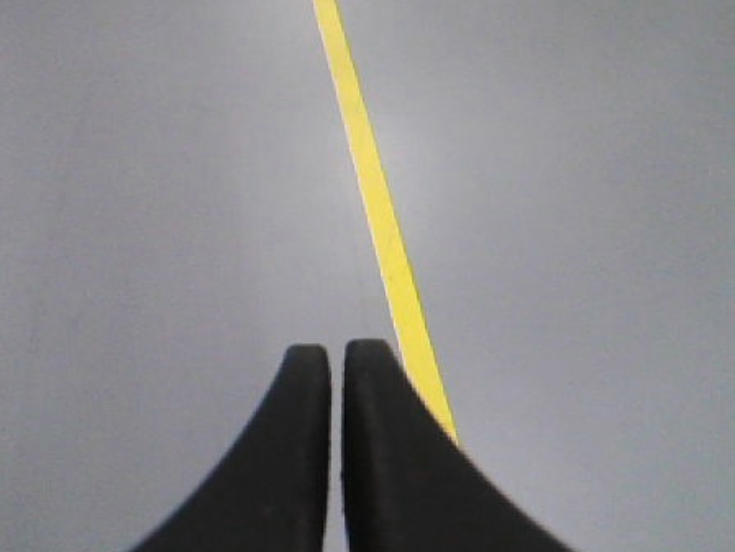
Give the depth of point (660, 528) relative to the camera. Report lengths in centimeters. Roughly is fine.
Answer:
124
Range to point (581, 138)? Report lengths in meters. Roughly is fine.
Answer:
1.71
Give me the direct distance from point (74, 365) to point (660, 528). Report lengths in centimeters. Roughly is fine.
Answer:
88
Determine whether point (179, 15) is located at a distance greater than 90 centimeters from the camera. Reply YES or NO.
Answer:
YES.
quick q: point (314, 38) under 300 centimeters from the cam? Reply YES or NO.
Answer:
YES.
